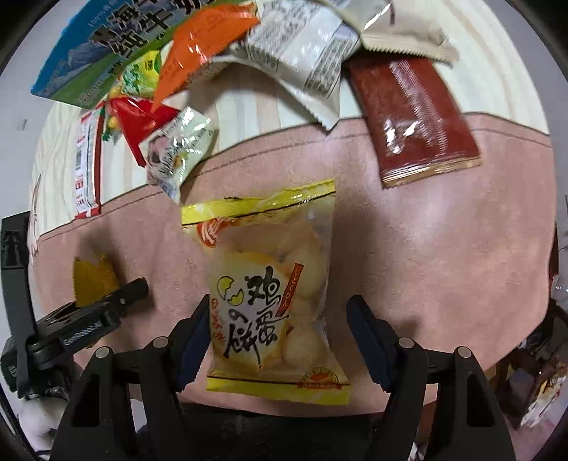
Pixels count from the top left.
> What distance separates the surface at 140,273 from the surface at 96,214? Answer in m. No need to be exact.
0.16m.
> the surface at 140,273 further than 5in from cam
Yep.
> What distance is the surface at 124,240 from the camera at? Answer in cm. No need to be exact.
28cm.
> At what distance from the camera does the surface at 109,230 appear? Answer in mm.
285mm.
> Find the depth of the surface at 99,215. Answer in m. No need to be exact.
0.29m.
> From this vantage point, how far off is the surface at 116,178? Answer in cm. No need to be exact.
28cm.
